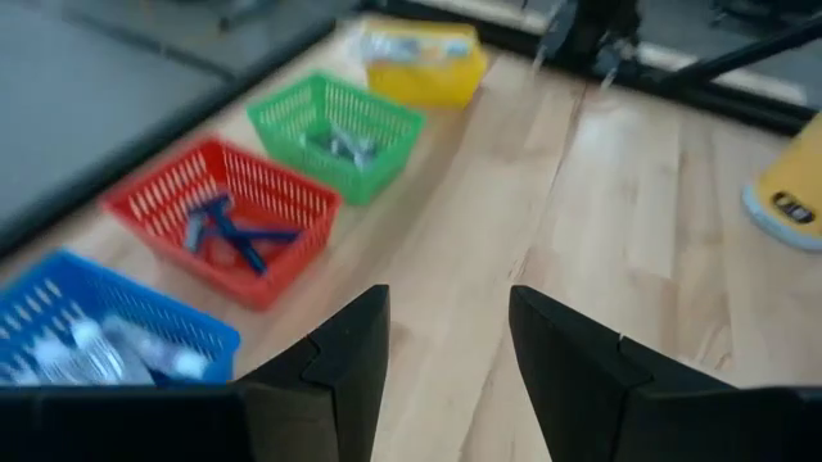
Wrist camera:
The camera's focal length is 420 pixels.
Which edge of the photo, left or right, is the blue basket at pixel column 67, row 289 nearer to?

left

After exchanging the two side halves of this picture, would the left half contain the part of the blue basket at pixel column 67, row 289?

no

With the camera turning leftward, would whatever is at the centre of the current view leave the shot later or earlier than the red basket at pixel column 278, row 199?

earlier

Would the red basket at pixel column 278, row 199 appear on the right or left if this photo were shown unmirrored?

left

